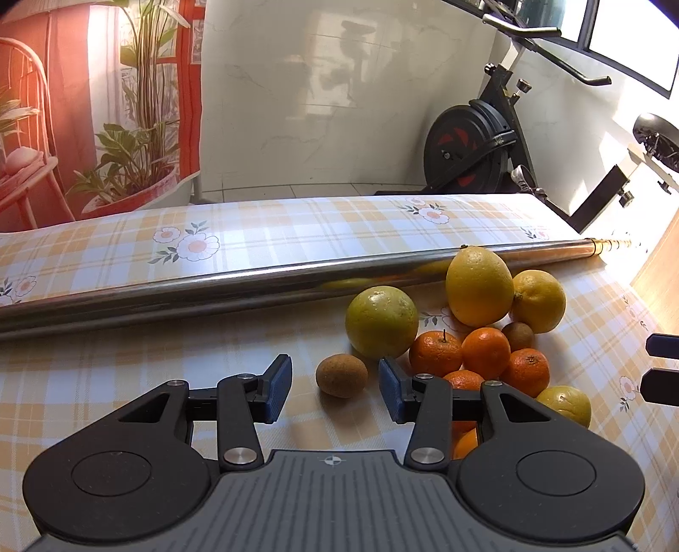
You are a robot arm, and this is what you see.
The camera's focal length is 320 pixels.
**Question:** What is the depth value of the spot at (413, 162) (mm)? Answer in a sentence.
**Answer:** The spot at (413, 162) lies at roughly 1495mm from the camera.

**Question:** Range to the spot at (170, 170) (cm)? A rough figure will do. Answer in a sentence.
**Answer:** The spot at (170, 170) appears at a camera distance of 86cm.

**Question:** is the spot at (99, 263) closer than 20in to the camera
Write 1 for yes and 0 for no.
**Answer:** 1

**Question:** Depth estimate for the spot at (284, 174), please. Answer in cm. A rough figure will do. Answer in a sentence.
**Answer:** The spot at (284, 174) sits 137cm from the camera.

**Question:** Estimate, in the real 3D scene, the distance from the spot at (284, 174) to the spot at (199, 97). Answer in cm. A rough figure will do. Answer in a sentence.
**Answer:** Between the spot at (284, 174) and the spot at (199, 97), the distance is 60cm.

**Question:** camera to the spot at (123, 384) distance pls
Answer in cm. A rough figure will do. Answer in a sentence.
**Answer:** In this image, the depth of the spot at (123, 384) is roughly 20cm.

